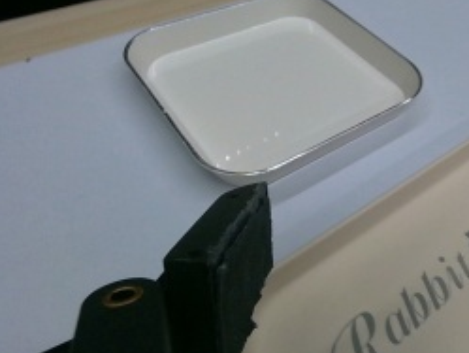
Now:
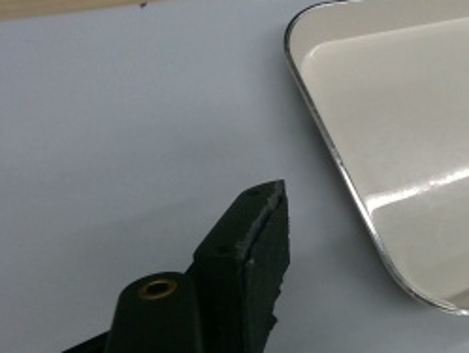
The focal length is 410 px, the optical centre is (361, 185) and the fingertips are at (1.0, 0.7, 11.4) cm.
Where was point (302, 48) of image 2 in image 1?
[144, 63]
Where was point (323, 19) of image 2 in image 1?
[156, 38]
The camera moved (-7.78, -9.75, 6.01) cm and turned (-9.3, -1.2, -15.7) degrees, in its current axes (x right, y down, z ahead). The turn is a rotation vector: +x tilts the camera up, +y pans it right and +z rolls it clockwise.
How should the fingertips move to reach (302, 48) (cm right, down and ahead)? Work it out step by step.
Match in image 1: (144, 63)
Lens distortion: small
With the camera's turn undone = (144, 63) rotated by (9.3, 1.2, 15.7) degrees = (192, -70)
Shift in y = -70 - 48 = -118 px
Pixels from centre = -70 - 185 = -255 px
Depth = (focal length * move down - pixels from centre * move ahead) / shift = (410 * (-9.75) - (-255) * 6.01) / (-118) = (-3997.5 - (-1532.55)) / (-118) = -2464.95 / (-118) = 20.9 cm
Right of the camera = (x - centre x) * depth / focal length = (302 - 361) * 20.9 / 410 = -3.0 cm
Down from the camera = (y - centre y) * depth / focal length = (48 - 185) * 20.9 / 410 = -7.0 cm
Offset = (right, down, depth) - fingertips = (-3.0, -7.0, 20.9) - (1.0, 0.7, 11.4) = (-4.0, -7.7, 9.5) cm
Is that point where the fingertips would close? no
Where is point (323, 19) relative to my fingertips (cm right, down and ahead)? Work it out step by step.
Match in image 1: (156, 38)
Lens distortion: small
With the camera's turn undone = (156, 38) rotated by (9.3, 1.2, 15.7) degrees = (210, -95)
Shift in y = -95 - 19 = -114 px
Pixels from centre = -95 - 185 = -280 px
Depth = (focal length * move down - pixels from centre * move ahead) / shift = (410 * (-9.75) - (-280) * 6.01) / (-114) = (-3997.5 - (-1682.8)) / (-114) = -2314.7 / (-114) = 20.3 cm
Right of the camera = (x - centre x) * depth / focal length = (323 - 361) * 20.3 / 410 = -1.9 cm
Down from the camera = (y - centre y) * depth / focal length = (19 - 185) * 20.3 / 410 = -8.2 cm
Offset = (right, down, depth) - fingertips = (-1.9, -8.2, 20.3) - (1.0, 0.7, 11.4) = (-2.9, -8.9, 8.9) cm
Is that point where the fingertips would close? no
